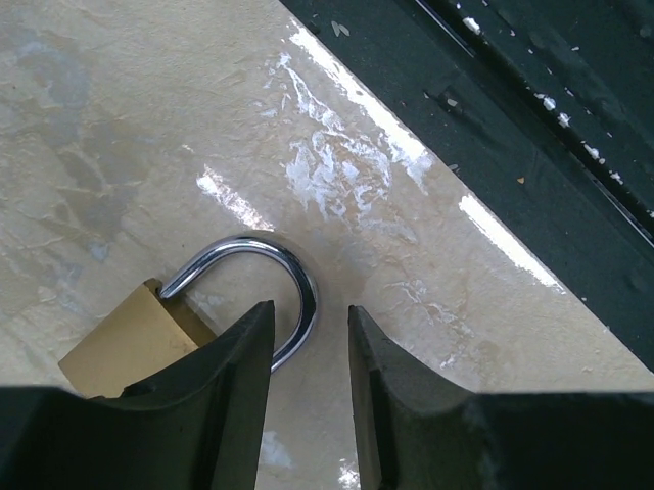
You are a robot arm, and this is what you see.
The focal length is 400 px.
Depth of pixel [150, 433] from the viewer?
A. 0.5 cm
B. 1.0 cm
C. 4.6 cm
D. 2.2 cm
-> C
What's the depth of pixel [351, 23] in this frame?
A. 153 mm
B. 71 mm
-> A
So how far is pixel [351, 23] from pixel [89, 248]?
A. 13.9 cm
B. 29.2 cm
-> A
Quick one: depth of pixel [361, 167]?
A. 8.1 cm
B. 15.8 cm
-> B
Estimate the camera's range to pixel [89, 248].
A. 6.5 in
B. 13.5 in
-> A
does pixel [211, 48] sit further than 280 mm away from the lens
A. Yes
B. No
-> B
